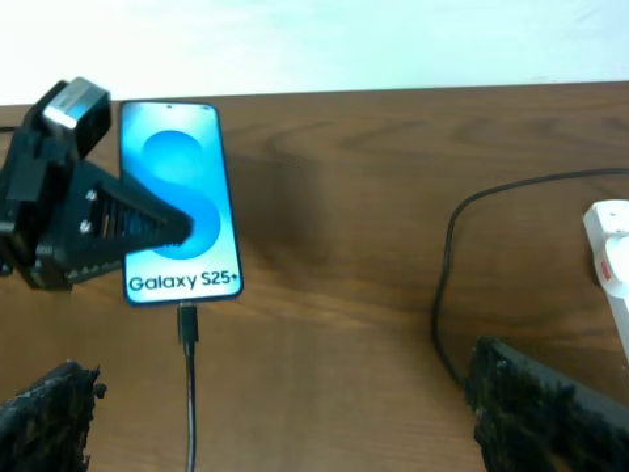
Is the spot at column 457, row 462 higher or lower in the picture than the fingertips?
lower
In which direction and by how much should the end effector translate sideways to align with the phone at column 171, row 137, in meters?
0.07 to the left
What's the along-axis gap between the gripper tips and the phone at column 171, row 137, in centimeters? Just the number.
24
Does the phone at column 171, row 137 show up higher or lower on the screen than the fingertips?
higher
